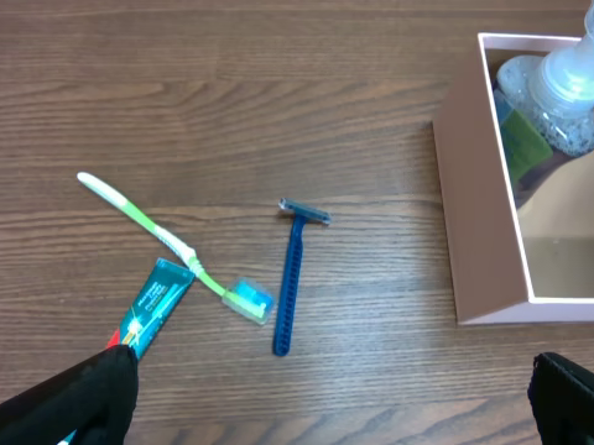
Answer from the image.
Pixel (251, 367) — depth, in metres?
Maybe 0.284 m.
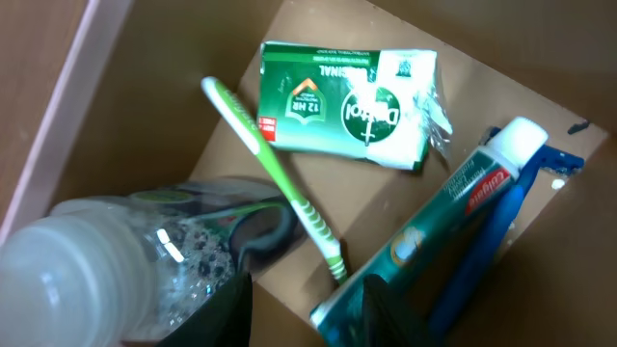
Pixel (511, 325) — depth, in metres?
Maybe 0.123 m.
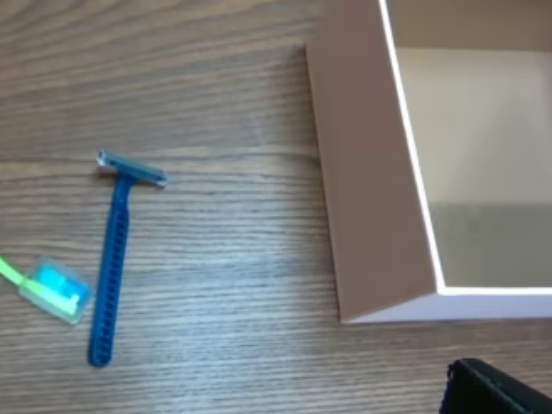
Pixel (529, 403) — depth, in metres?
Maybe 0.083 m.
